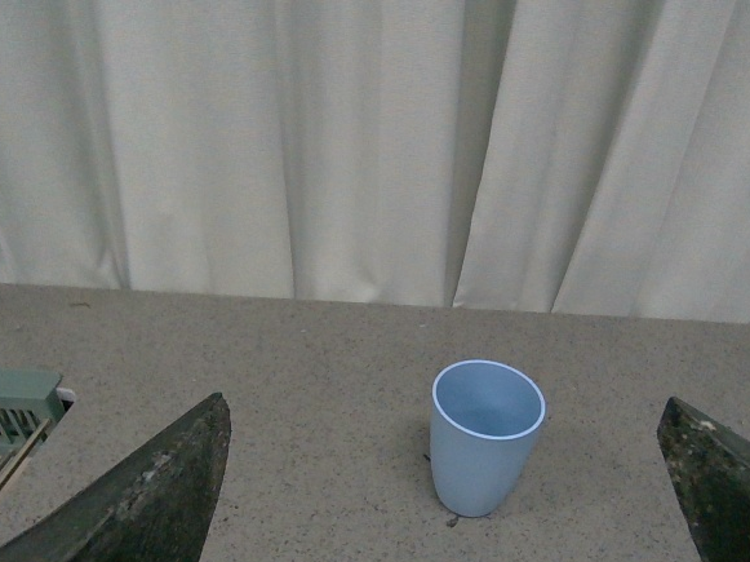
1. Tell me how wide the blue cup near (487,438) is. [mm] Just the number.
73
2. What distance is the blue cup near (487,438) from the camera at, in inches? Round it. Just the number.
13
